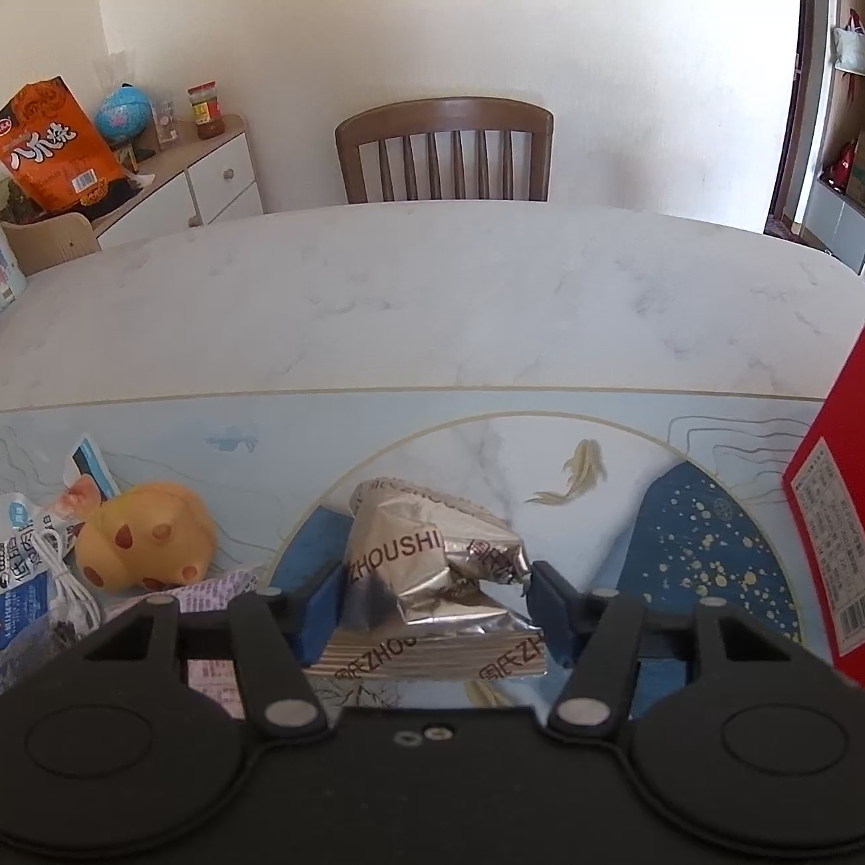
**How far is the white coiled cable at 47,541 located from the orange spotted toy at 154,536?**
~107 millimeters

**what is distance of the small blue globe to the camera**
~729 millimeters

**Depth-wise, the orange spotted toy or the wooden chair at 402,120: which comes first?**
The orange spotted toy

